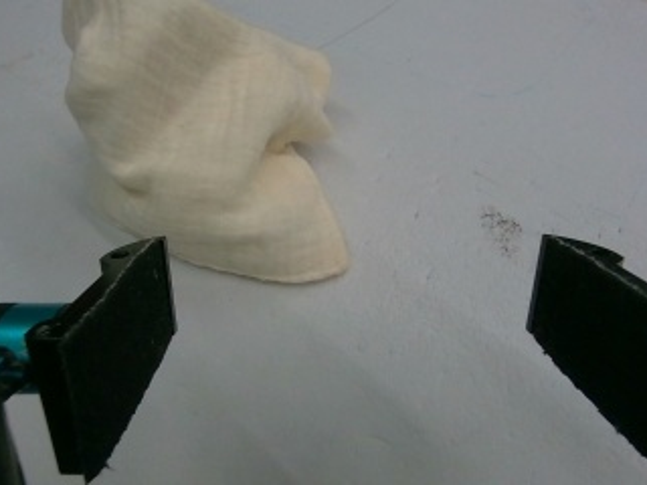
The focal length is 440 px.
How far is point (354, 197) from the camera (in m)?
0.204
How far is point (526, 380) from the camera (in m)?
0.145
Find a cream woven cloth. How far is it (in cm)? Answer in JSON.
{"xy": [197, 93], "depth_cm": 17.0}
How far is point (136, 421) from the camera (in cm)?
14.0
